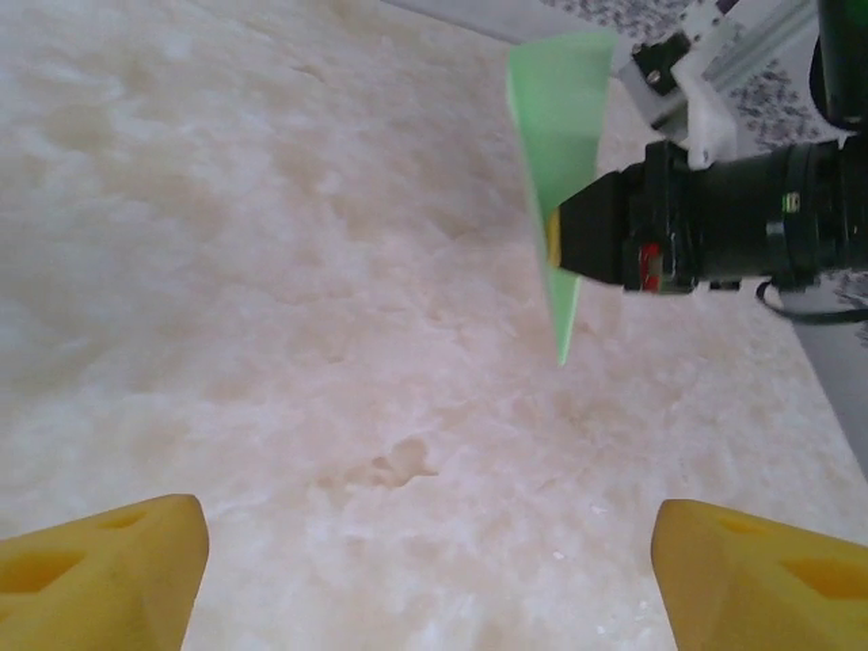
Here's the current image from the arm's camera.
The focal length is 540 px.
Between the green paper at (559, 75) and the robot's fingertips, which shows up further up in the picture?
the green paper at (559, 75)
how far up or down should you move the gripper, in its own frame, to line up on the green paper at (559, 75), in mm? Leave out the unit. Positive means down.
-70
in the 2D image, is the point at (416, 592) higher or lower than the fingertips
lower
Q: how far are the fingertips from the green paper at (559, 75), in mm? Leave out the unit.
299
